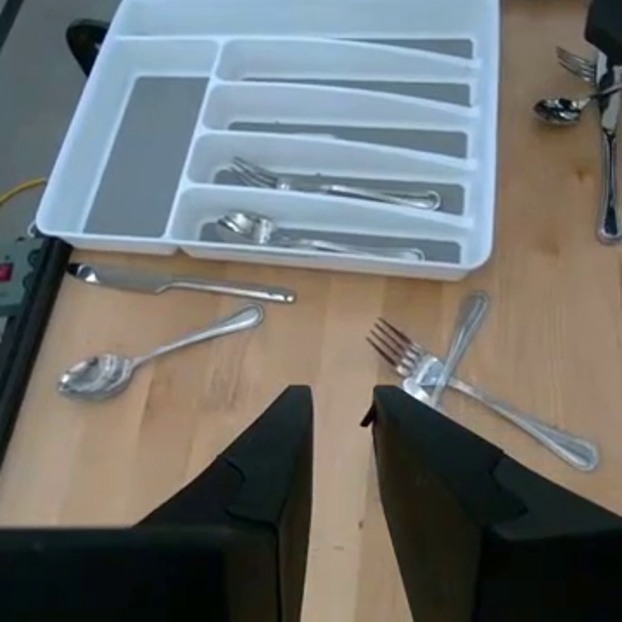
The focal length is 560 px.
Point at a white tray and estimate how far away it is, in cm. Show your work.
Pixel: (337, 88)
Edge pixels: (70, 129), (495, 140)
Span in the image = √((495 - 70)² + (140 - 129)²) = 425 px
Actual span ≈ 39.1 cm
Distance from the camera = focal length × actual span / span in the image = 560 × 39.1 / 425 = 51.5 cm
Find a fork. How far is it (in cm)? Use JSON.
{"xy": [406, 356], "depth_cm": 44.7}
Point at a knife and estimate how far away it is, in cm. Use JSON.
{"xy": [130, 279], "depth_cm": 51.0}
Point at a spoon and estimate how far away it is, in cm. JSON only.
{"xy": [95, 379], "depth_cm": 46.1}
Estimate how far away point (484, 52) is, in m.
0.524
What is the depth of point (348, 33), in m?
0.574
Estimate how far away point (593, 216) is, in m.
0.474
